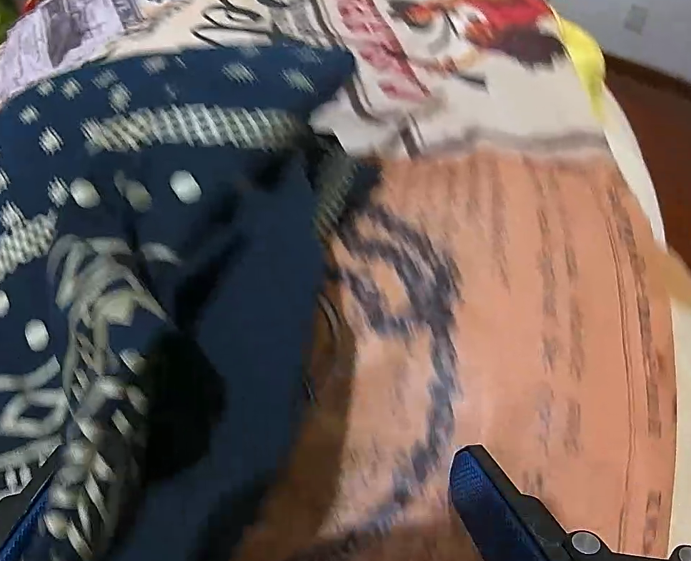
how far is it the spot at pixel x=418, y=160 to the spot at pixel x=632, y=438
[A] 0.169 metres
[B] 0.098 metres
A
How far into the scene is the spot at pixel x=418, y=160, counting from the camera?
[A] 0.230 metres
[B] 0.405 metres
A
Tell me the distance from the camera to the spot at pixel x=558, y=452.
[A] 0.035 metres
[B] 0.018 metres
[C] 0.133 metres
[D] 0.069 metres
C
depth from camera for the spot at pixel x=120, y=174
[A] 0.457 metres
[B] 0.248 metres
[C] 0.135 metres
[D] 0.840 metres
C
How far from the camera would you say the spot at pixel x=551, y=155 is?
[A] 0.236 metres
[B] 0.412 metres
A
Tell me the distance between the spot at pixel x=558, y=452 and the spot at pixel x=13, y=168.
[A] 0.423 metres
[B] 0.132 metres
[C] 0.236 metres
C
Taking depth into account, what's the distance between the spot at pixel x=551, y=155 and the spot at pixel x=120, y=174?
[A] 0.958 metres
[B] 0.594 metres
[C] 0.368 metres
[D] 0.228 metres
D
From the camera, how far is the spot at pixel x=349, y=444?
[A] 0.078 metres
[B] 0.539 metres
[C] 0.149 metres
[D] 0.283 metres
C
